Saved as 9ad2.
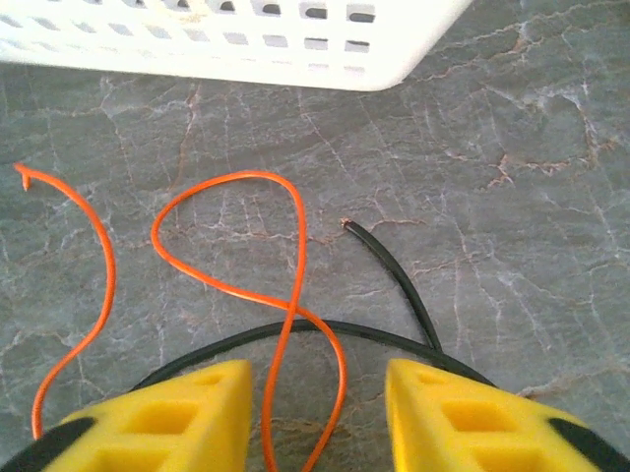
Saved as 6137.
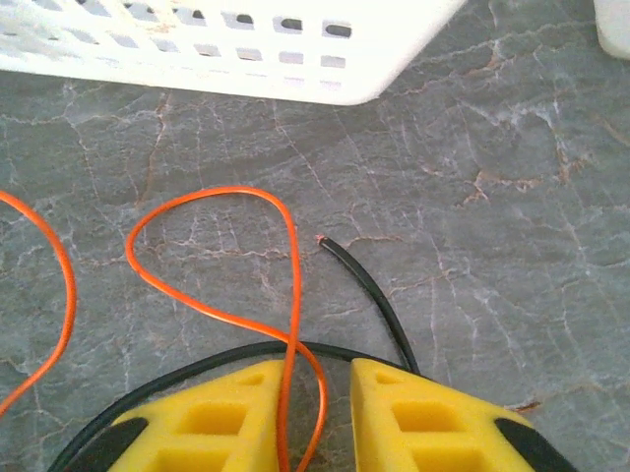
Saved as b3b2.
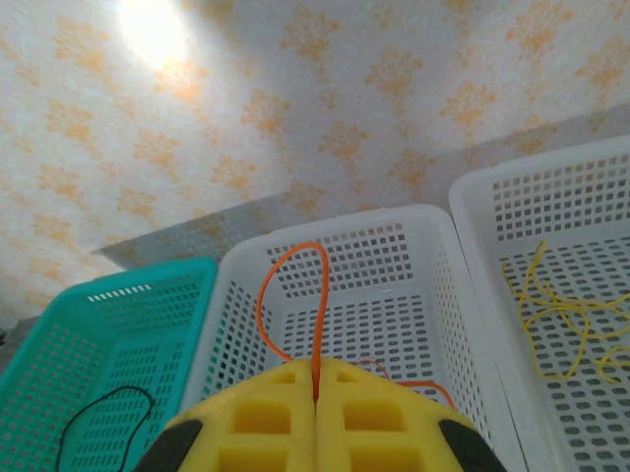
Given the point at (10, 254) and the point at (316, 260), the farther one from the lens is the point at (10, 254).
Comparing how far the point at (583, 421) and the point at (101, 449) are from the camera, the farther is the point at (101, 449).
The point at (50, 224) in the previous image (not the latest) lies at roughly 4.6 in from the camera.
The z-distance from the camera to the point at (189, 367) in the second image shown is 4.1 in.
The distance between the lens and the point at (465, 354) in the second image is 4.3 in.
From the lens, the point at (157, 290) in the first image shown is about 4.6 in away.
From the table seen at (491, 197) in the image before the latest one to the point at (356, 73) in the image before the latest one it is 2.4 in.
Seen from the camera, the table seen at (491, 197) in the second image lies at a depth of 4.9 in.
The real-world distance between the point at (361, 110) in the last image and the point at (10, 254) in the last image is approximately 22.0 in.
